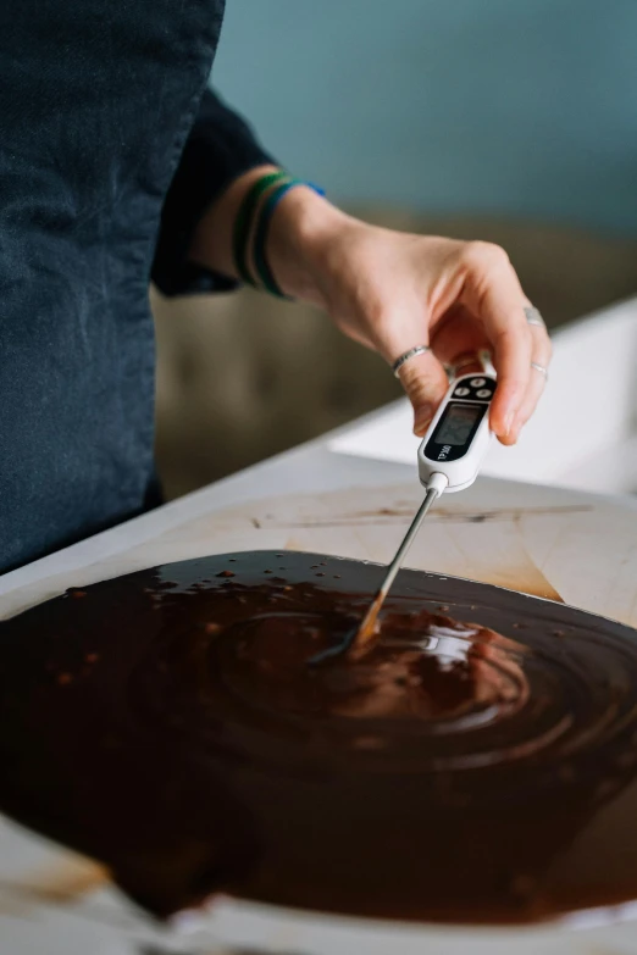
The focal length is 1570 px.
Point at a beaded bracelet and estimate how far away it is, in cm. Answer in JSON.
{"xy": [264, 233], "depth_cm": 99.9}
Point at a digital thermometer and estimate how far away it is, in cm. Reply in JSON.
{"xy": [437, 477], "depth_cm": 81.8}
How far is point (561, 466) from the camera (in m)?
1.281
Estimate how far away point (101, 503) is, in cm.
91.3
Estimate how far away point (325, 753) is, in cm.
66.0
